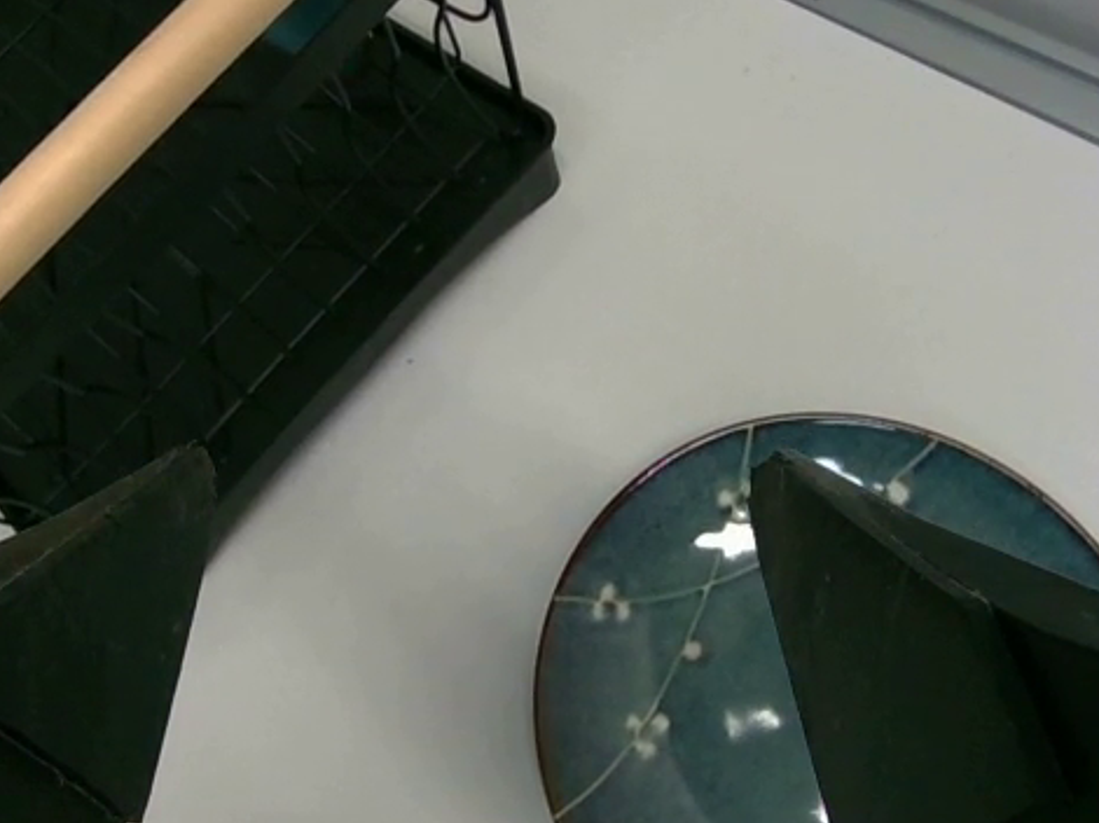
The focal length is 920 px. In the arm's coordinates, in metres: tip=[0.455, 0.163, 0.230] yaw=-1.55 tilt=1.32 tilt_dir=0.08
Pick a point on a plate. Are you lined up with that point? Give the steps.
Plate: pixel (679, 782)
Going straight down, the gripper lands at: (634, 652)
Offset right in the picture ~ 0.012 m
Offset up in the picture ~ -0.045 m
Picture right, in the arm's axes = (cos(yaw), sin(yaw)) = (cos(-1.55), sin(-1.55)) = (0.021, -1.000)
Picture up, in the arm's axes = (-sin(yaw), cos(yaw)) = (1.000, 0.021)
Move = offset right * picture right + offset up * picture up = 0.012 * (0.021, -1.000) + (-0.045) * (1.000, 0.021) = (-0.045, -0.013) m
New position = tip + move = (0.455, 0.163) + (-0.045, -0.013) = (0.410, 0.150) m
Length of the move = sqrt((-0.045)**2 + (-0.013)**2) = 0.047 m
Lined up (within 0.02 m)? 0.047 >= 0.02, so no
